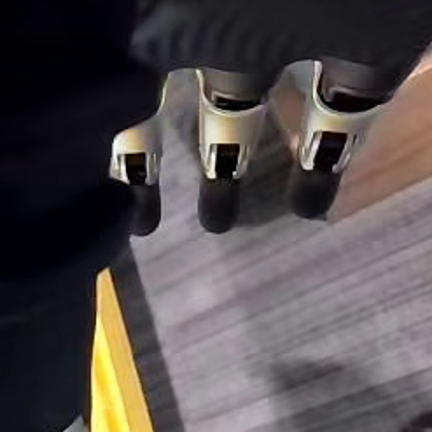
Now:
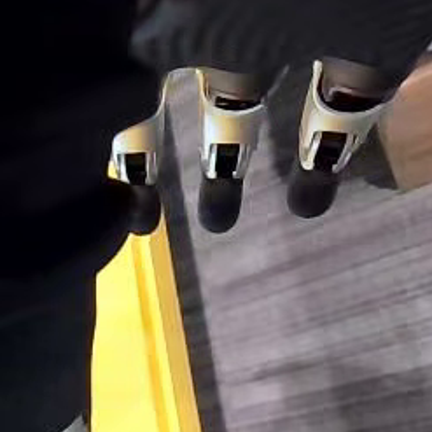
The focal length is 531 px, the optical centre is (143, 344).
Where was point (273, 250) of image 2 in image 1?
[220, 288]
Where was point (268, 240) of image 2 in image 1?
[214, 279]
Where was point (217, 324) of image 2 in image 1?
[176, 363]
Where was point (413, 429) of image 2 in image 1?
out of view
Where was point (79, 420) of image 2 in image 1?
on the gripper
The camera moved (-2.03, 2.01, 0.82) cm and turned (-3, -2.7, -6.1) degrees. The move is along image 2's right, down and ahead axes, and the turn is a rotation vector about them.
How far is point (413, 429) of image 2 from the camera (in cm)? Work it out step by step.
In image 1: out of view, so can't triangulate
Depth ≈ 55.6 cm
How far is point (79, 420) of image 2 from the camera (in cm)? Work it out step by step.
In image 1: it moves with the camera, so can't triangulate
Depth ≈ 5.9 cm
